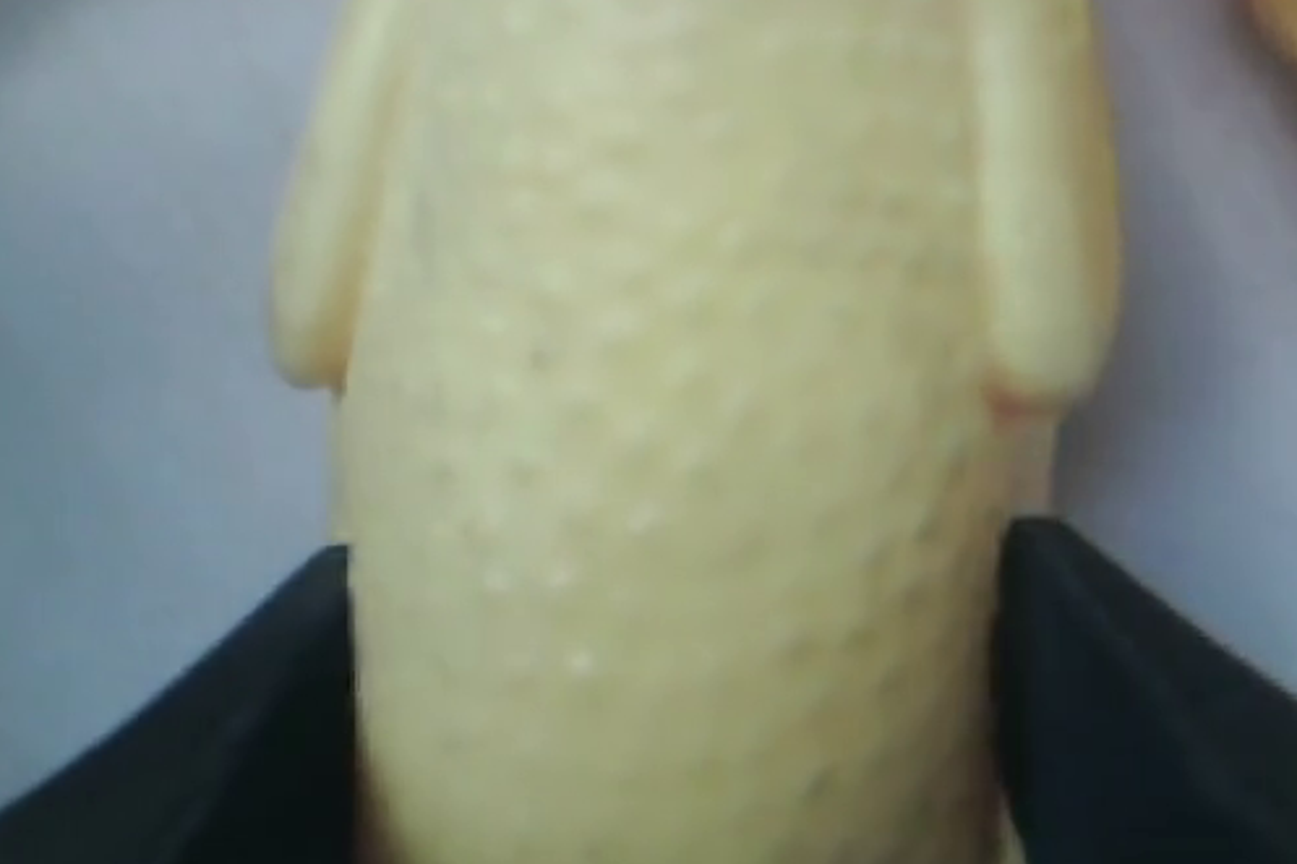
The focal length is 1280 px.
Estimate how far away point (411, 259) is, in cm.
10.2
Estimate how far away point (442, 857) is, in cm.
9.7
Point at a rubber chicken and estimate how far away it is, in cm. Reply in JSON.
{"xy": [695, 251], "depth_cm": 9.5}
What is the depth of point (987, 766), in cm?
10.9
